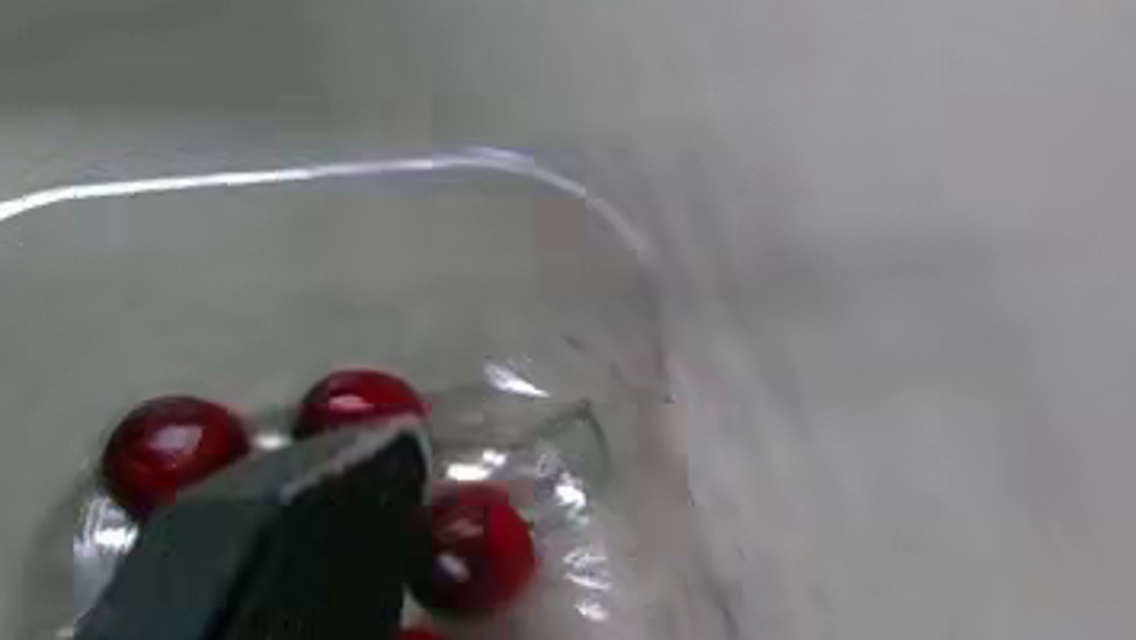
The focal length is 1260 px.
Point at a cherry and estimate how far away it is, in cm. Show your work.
Position in the image: (174, 440)
Endpoints: (107, 482), (225, 411)
Span in the image = sqrt((225 - 107)**2 + (482 - 411)**2) = 138 px
Real span ~ 2.9 cm
Depth = focal length * real span / span in the image = 1260 * 2.9 / 138 = 26.5 cm
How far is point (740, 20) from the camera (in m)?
0.41
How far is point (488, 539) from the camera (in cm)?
27.9
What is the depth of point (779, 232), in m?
0.36
